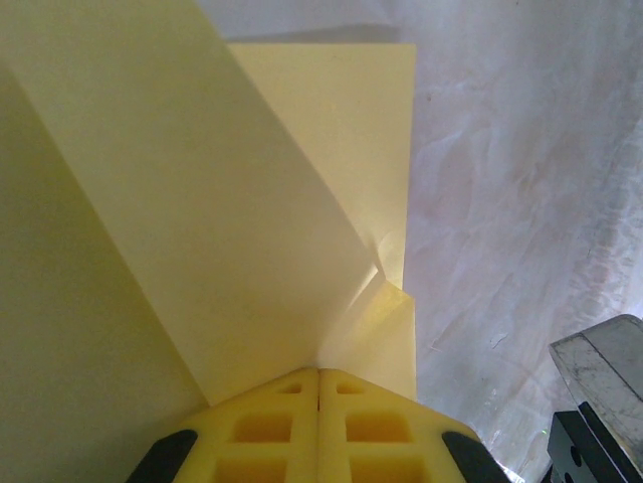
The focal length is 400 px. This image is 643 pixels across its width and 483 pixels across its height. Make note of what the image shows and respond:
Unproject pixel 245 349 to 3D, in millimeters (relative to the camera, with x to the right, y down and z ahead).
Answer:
(-14, 21, 78)

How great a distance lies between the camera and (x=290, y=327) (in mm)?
84

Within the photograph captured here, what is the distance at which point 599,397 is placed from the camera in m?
0.090

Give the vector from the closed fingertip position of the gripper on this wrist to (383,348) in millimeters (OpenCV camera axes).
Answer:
(18, -6, 16)

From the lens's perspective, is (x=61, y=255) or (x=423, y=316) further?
(x=423, y=316)

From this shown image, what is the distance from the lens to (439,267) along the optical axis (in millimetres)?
120

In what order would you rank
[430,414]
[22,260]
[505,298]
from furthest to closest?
1. [505,298]
2. [430,414]
3. [22,260]

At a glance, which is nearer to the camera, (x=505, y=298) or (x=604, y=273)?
(x=505, y=298)

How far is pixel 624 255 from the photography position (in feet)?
1.016

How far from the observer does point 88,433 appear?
0.200ft

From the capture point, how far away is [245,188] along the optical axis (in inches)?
2.69

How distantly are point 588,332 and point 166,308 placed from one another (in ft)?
0.352

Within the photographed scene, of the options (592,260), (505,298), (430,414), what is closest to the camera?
(430,414)

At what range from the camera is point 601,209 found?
22.8 centimetres

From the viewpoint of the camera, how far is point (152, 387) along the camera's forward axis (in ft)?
0.218

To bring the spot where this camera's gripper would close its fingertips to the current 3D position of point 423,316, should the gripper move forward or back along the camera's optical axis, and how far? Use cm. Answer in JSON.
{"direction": "forward", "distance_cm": 2.8}

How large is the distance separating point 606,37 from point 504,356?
0.467 feet

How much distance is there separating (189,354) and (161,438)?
1.4 cm

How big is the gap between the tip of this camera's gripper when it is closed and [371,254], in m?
0.035

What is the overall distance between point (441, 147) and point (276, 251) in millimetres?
56

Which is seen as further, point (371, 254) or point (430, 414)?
point (371, 254)

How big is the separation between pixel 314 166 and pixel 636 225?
34.5 cm

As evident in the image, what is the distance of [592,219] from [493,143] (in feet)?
0.464

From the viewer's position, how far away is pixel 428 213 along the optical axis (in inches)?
4.25

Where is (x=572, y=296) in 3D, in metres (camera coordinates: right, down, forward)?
(0.155, 0.031, 0.236)

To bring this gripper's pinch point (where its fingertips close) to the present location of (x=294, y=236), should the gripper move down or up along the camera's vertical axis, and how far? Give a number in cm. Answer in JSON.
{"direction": "up", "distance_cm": 3.6}

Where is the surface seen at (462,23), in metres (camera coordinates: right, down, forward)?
(0.036, -0.054, 0.096)
